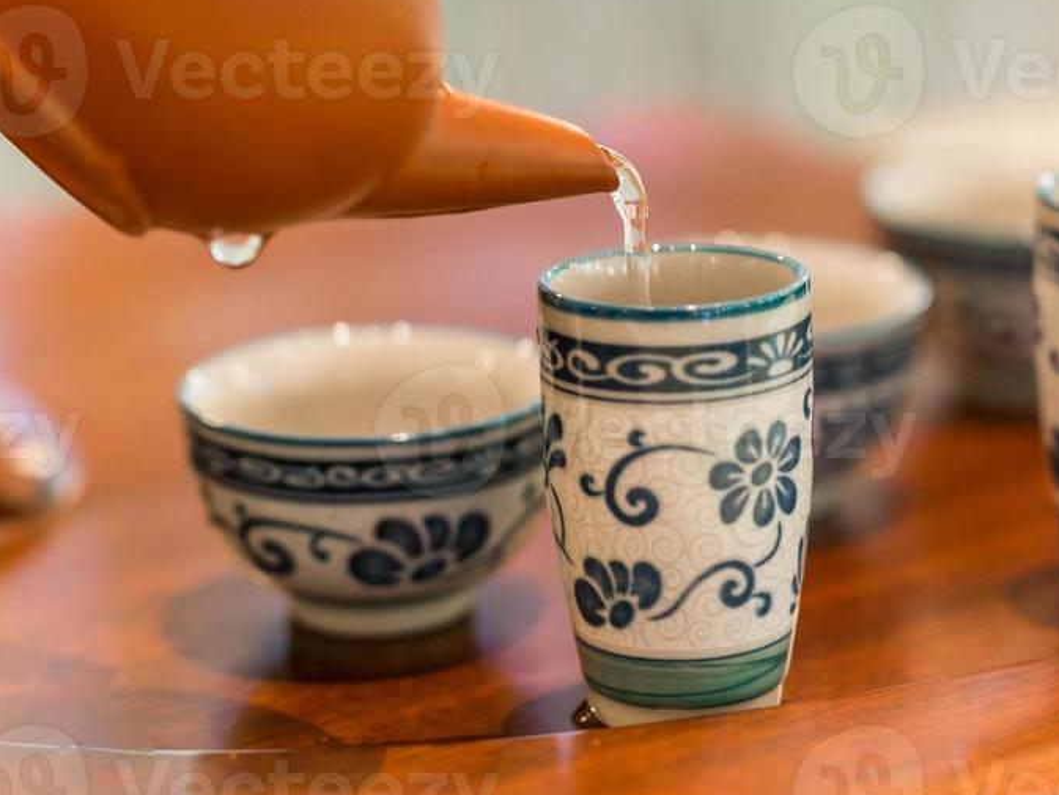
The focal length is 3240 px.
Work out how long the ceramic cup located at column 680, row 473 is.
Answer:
58 mm
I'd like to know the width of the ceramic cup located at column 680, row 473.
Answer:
33 mm
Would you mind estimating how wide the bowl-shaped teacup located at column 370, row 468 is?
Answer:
48 mm
